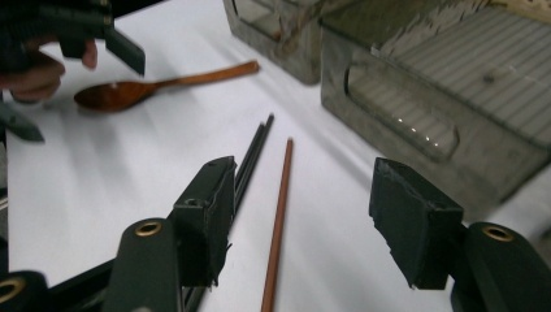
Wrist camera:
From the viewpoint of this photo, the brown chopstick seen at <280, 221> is 19 centimeters away.
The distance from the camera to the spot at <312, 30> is 22 centimeters.
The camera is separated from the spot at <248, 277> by 17 centimeters.
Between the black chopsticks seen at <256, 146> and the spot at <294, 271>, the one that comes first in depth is the spot at <294, 271>.
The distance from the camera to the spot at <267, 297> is 16 centimeters.
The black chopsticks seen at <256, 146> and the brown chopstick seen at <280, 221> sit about 7 centimeters from each other.
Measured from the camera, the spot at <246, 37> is 32 centimeters away.
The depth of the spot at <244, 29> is 31 centimeters.
